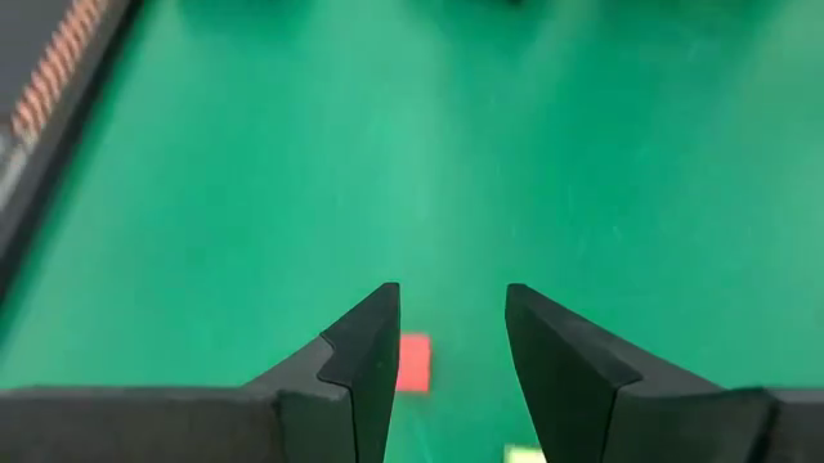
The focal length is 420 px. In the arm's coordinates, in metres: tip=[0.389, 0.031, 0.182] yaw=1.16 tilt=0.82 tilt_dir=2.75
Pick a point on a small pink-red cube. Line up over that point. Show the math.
Small pink-red cube: pixel (412, 364)
Spot straight below the gripper: (439, 392)
Error right in the image ≈ -0.017 m
Error up in the image ≈ 0.013 m
Image right, in the arm's axes = (cos(yaw), sin(yaw)) = (cos(1.16), sin(1.16)) = (0.399, 0.917)
Image up, in the arm's axes = (-sin(yaw), cos(yaw)) = (-0.917, 0.399)
Move = error right × image right + error up × image up = -0.017 × (0.399, 0.917) + 0.013 × (-0.917, 0.399) = (-0.019, -0.010) m
Target = tip + move = (0.389, 0.031) + (-0.019, -0.010) = (0.370, 0.021) m
Length of the move = √((-0.019)² + (-0.010)²) = 0.021 m
Lined up to begin with (within 0.02 m)? 0.021 ≥ 0.02, so no
